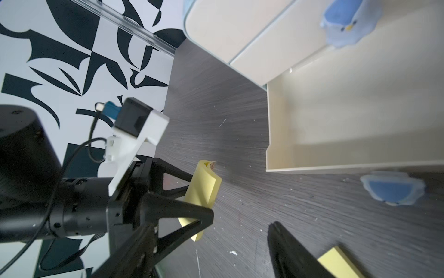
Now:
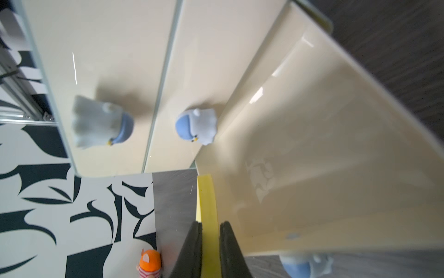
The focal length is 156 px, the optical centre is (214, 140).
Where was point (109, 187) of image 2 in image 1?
[120, 96]
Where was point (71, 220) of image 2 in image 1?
[77, 112]
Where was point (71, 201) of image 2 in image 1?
[79, 93]
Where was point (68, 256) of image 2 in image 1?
[69, 144]
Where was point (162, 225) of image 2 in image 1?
[167, 151]
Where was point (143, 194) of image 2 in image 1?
hidden
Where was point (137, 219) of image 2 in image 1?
hidden
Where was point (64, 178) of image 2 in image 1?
[77, 67]
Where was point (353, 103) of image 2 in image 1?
out of view
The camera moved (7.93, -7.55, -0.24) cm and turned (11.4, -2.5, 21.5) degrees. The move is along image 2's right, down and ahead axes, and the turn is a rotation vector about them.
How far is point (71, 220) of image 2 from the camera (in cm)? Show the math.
In image 1: (77, 112)
Lens distortion: small, but non-square pixels can throw off triangulation
Depth by eye ≈ 57.3 cm
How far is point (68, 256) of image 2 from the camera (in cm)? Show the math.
In image 1: (69, 144)
Lens distortion: small, but non-square pixels can throw off triangulation
Depth by eye ≈ 54.1 cm
